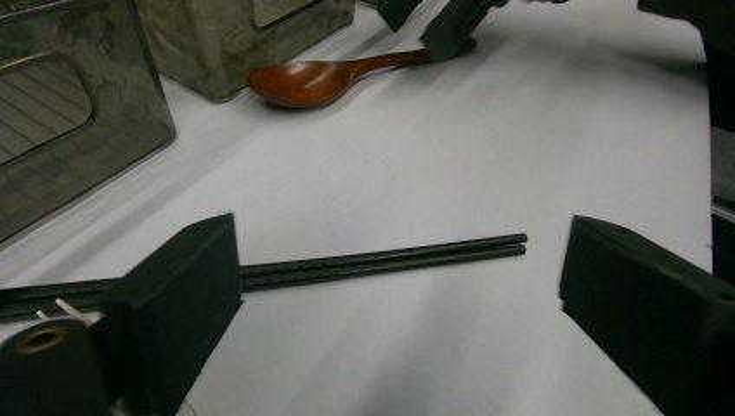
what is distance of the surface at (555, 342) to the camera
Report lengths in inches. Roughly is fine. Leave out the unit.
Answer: 6
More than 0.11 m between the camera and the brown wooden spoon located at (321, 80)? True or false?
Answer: True.
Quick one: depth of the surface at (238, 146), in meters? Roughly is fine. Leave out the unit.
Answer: 0.20
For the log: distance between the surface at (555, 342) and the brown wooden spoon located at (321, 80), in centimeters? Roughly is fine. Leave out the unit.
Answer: 18
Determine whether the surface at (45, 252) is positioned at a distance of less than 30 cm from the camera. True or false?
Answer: True.
